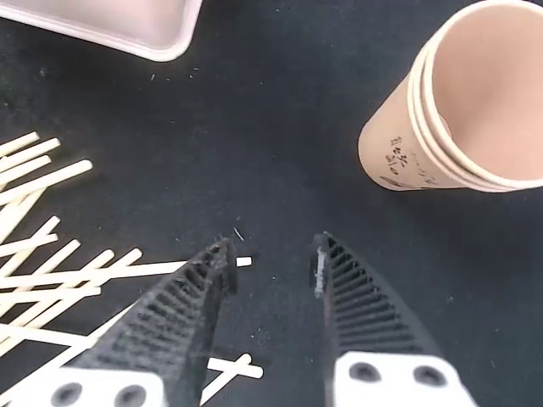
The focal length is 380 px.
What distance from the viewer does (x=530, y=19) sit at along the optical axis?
0.471 feet

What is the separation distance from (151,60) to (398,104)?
0.471 ft

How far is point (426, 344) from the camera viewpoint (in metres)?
0.086

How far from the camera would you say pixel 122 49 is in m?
0.225

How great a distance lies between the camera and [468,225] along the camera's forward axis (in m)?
0.238

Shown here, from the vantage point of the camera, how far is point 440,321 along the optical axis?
0.231m

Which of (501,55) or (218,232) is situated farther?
(218,232)

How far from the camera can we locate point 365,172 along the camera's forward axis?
23.5 centimetres

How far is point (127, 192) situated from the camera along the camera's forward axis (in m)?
0.219

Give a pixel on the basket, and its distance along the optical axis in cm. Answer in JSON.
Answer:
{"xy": [128, 20], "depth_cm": 19.5}

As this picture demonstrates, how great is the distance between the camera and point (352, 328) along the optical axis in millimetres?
92

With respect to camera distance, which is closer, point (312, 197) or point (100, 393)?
point (100, 393)

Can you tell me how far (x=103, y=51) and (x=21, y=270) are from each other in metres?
0.131

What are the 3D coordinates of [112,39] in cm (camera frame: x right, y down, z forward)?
(-8.8, -9.1, 22.2)

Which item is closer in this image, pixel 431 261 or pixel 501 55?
pixel 501 55

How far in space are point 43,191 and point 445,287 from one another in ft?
0.783

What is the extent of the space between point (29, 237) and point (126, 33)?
0.124 meters

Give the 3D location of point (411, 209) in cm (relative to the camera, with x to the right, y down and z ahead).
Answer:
(8.8, 0.7, 23.5)
